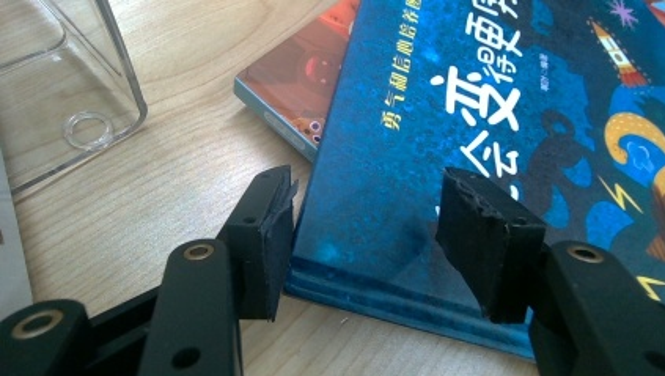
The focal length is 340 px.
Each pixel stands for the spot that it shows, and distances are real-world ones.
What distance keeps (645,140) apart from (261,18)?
0.190m

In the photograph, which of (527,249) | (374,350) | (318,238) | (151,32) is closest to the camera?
(527,249)

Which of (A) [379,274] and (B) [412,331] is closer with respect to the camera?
(A) [379,274]

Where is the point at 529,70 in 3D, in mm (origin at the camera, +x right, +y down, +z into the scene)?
(90, -54, 155)

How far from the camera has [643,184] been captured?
0.486ft

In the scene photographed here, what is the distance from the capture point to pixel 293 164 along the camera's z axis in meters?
0.141

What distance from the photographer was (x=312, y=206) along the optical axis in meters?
0.106

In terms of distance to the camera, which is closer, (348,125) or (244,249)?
(244,249)

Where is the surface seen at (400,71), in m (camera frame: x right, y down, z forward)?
(0.027, -0.046, 0.134)

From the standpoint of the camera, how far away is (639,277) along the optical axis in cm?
12.9

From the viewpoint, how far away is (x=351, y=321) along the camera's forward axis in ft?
0.410

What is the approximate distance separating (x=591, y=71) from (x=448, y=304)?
0.476 ft

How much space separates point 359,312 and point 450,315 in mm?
29

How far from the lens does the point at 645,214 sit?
142 millimetres

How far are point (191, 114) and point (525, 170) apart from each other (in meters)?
0.134

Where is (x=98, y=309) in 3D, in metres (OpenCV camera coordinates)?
(-0.073, 0.038, 0.106)

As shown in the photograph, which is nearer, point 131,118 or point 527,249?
point 527,249

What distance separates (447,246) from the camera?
10.4 centimetres

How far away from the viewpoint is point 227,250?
67 mm

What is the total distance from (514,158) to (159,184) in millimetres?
136

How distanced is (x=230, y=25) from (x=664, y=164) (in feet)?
0.690

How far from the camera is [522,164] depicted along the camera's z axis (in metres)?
0.134

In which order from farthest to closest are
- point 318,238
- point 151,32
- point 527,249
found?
1. point 151,32
2. point 318,238
3. point 527,249
